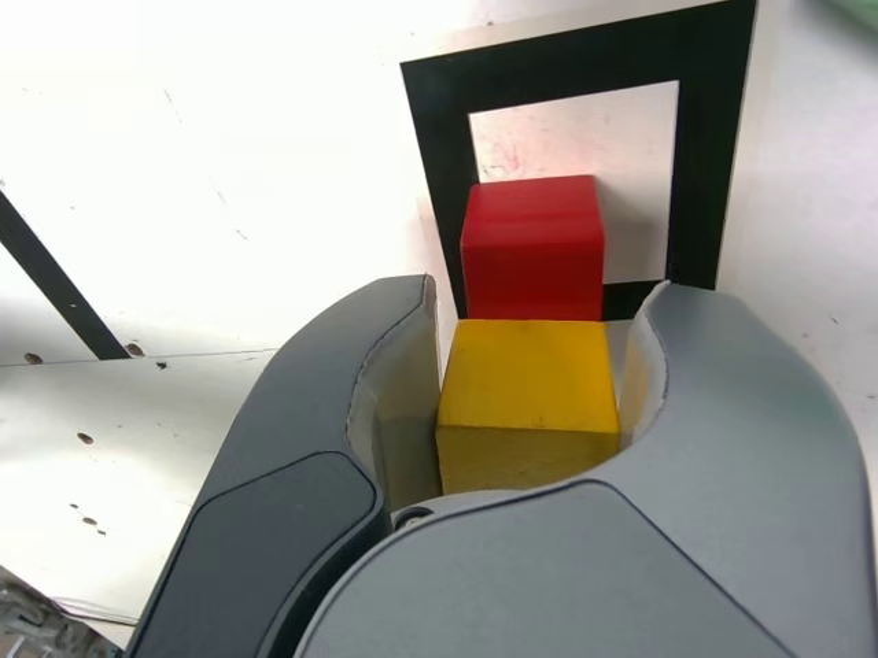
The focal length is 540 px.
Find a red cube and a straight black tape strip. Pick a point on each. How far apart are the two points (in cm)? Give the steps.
Red cube: at (534, 247), depth ≈ 15.0 cm
Straight black tape strip: at (55, 281), depth ≈ 23.9 cm
Offset in the image plane ≈ 19.9 cm
Depth offset = 23.9 − 15.0 = 8.9 cm
Straight-line distance = √(offset in the image plane² + depth offset²) = √(19.9² + 8.9²) = 21.8 cm
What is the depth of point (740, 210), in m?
0.175
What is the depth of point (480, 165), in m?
0.177
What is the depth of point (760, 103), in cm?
15.3
